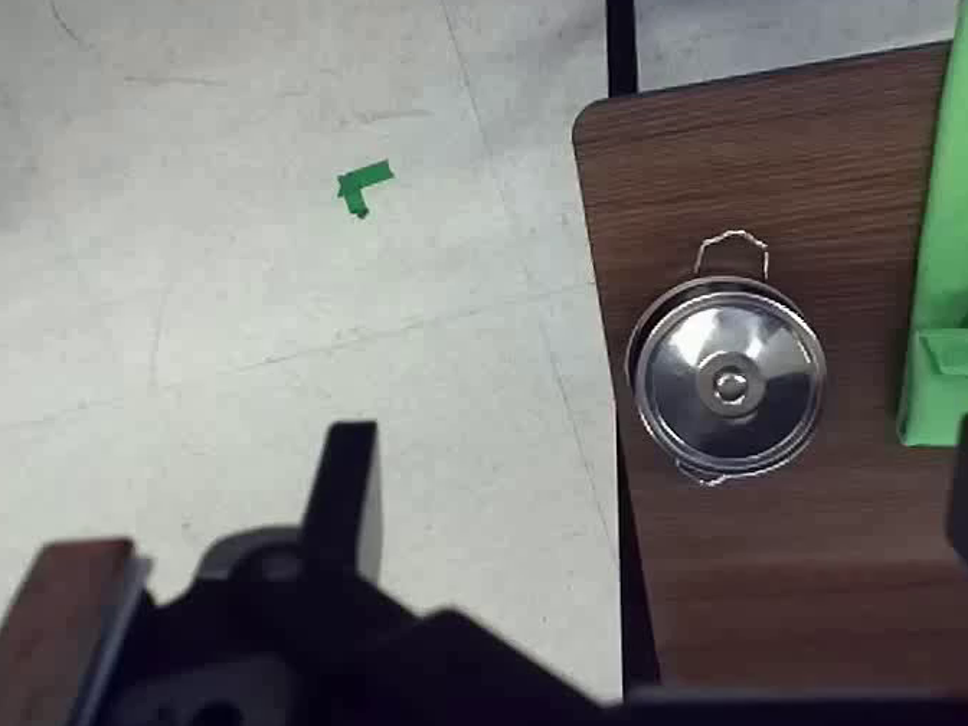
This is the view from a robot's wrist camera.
If you guide a person sharing the camera's view toward the lid by clock directions, with 12 straight ahead, is it closer to 9 o'clock or 3 o'clock?
1: 3 o'clock 2: 9 o'clock
1
If you read the photo like a line of Hebrew text, does the lid come after or before the middle?
1: after 2: before
2
